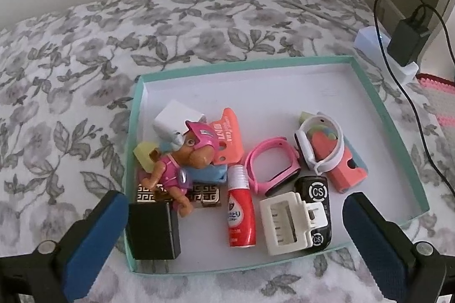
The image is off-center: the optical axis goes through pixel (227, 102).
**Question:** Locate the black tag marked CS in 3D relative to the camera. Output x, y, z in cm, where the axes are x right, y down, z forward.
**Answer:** (7.6, 6.7, 21.7)

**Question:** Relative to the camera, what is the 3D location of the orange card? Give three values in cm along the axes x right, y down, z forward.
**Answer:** (-0.4, 1.8, 25.4)

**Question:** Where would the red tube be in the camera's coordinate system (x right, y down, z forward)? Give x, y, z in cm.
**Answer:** (0.6, 8.5, 20.9)

